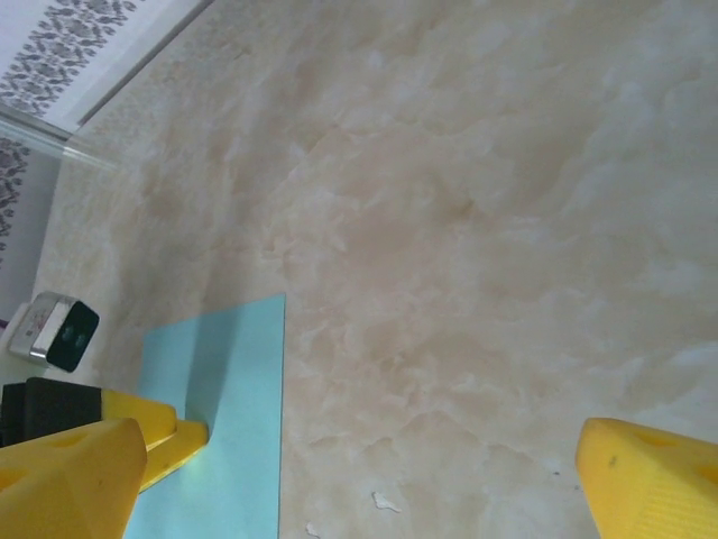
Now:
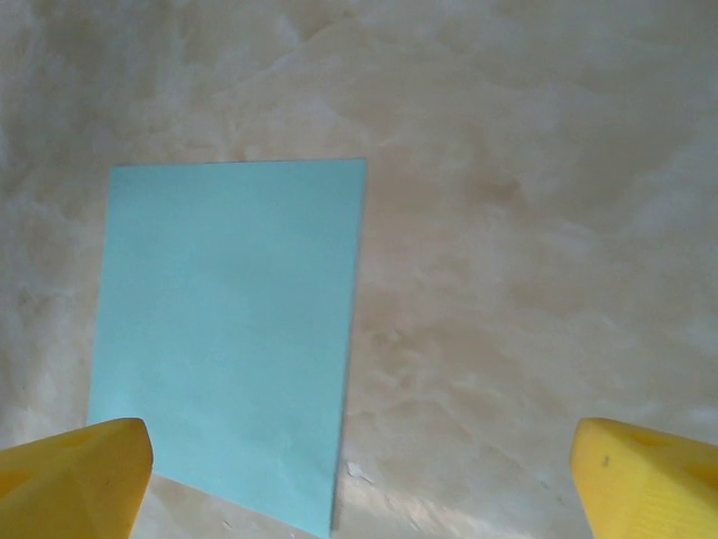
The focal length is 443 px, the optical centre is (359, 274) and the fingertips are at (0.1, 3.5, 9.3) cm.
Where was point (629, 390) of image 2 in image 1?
[611, 350]
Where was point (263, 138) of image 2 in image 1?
[285, 230]
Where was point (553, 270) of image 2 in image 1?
[516, 260]
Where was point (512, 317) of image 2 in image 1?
[491, 312]
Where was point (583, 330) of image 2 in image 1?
[555, 306]
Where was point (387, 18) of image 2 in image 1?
[360, 119]
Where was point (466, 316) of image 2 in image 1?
[452, 323]
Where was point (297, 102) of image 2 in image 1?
[306, 196]
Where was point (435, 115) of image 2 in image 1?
[402, 171]
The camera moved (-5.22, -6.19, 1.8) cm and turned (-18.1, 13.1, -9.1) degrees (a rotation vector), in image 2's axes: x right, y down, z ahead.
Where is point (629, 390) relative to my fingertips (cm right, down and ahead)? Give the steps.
In image 1: (611, 350)
Lens distortion: small
With the camera's turn undone = (611, 350) rotated by (18.1, -13.1, 9.1) degrees = (485, 236)
Disparity in y = 236 - 390 = -154 px
Pixels from centre = 236 - 274 = -38 px
Depth = (focal length × move down - pixels from centre × move ahead) / disparity = (443 × (-6.19) - (-38) × 1.8) / (-154) = (-2742.17 - (-68.4)) / (-154) = -2673.77 / (-154) = 17.4 cm
Right of the camera ≈ 10.8 cm
Down from the camera ≈ 4.6 cm
From the fingertips = (right, down, depth) - fingertips = (10.8, 4.6, 17.4) - (0.1, 3.5, 9.3) = (10.7, 1.1, 8.1) cm
Between the fingers? no
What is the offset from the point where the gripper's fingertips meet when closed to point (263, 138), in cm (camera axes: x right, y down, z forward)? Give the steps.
In image 1: (285, 230)
Lens distortion: small
With the camera's turn undone = (285, 230) rotated by (18.1, -13.1, 9.1) degrees = (183, 47)
Disparity in y = 47 - 138 = -91 px
Pixels from centre = 47 - 274 = -227 px
Depth = (focal length × move down - pixels from centre × move ahead) / disparity = (443 × (-6.19) - (-227) × 1.8) / (-91) = (-2742.17 - (-408.6)) / (-91) = -2333.57 / (-91) = 25.6 cm
Right of the camera = (x - centre x) × depth / focal length = (263 - 359) × 25.6 / 443 = -5.5 cm
Down from the camera = (y - centre y) × depth / focal length = (138 - 274) × 25.6 / 443 = -7.9 cm
From the fingertips = (right, down, depth) - fingertips = (-5.5, -7.9, 25.6) - (0.1, 3.5, 9.3) = (-5.6, -11.4, 16.3) cm
Between the fingers? no
